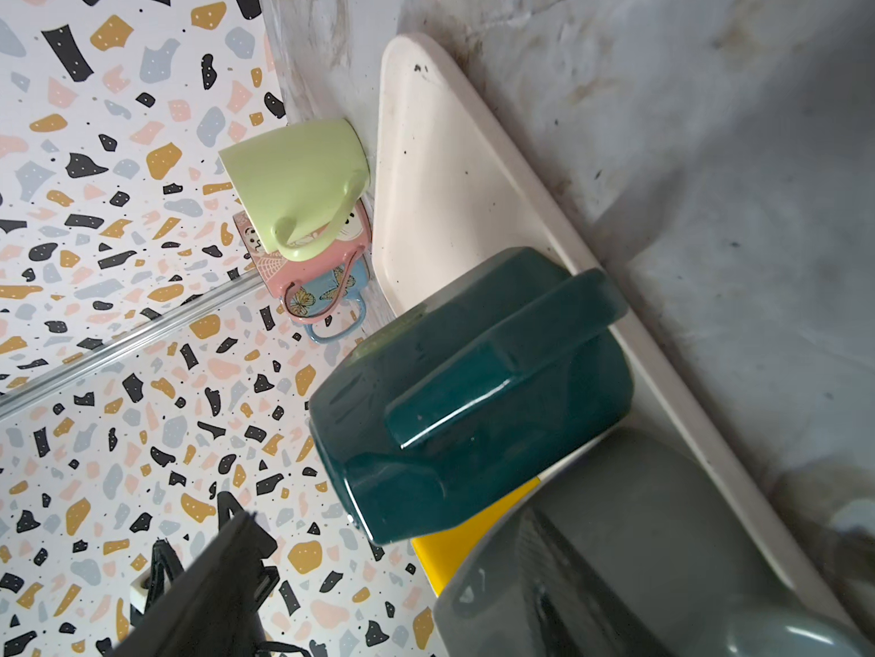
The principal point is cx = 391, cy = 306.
Operator: What would the camera-frame (x right, y down, z forward) coordinates of the green mug be, in inches, if you shifted the origin to the gripper's fingertips?
Robot: (-2.6, -5.8, 7.7)
Operator: Relative to the point where the closed fingertips meet, find the position of the teal handle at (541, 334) along the camera axes x right, y down, z forward. Give the answer in inches.
Robot: (1.6, -1.8, 0.3)
